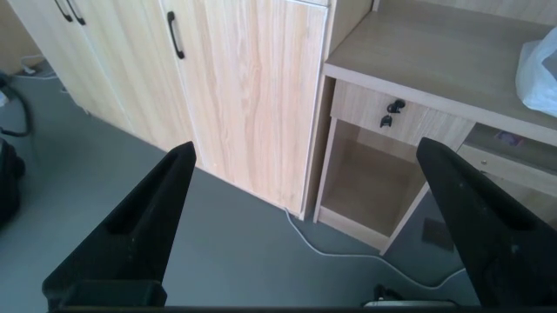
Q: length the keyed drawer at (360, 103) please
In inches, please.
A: 11.1 in
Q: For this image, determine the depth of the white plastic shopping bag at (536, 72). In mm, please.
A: 469 mm
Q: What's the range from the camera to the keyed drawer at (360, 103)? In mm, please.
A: 638 mm
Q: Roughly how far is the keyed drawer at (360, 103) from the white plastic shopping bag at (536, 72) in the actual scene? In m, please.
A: 0.296 m
